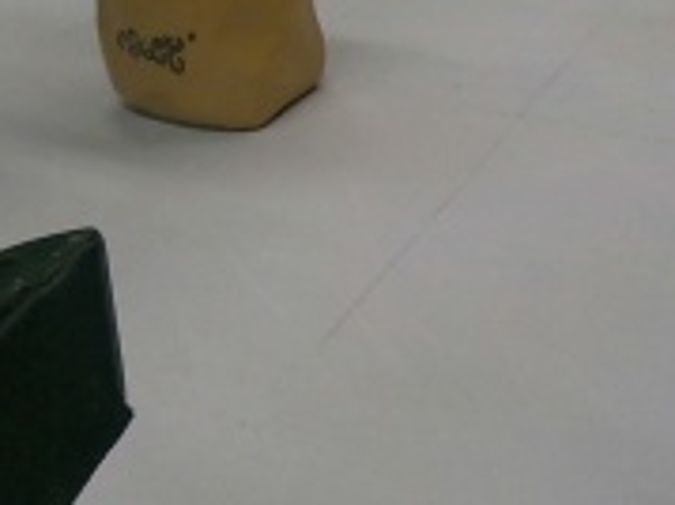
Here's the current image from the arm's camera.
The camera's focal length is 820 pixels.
whats closer to the camera the spot at (x=412, y=81) or the spot at (x=431, y=20)
Tell me briefly.
The spot at (x=412, y=81) is the nearer one.

The spot at (x=141, y=374) is how far from the camera? Tell me briefly.
Maybe 215 millimetres.

Can you tell how far the spot at (x=363, y=416) is from the camera? Tell me briefly.
Maybe 193 millimetres.

Depth of the spot at (x=578, y=145) from the viewer? Tell me briefly.
The camera is 278 millimetres from the spot at (x=578, y=145).

Give the depth of the spot at (x=461, y=201) relative to the camera. Tell me briefly.
259 millimetres, roughly.

